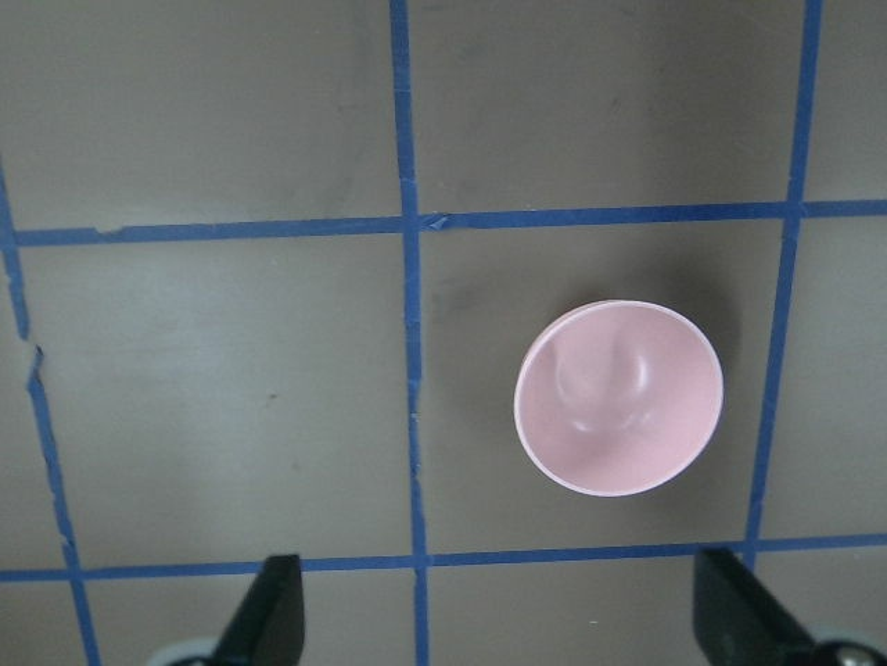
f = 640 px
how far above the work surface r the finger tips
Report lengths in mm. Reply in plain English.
I'd estimate 257 mm.
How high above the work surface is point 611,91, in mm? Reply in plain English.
It's 0 mm up.
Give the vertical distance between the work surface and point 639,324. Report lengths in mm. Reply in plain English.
It's 15 mm up.
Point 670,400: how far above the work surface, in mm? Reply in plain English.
Its height is 22 mm.
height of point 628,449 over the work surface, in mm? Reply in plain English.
Its height is 22 mm.
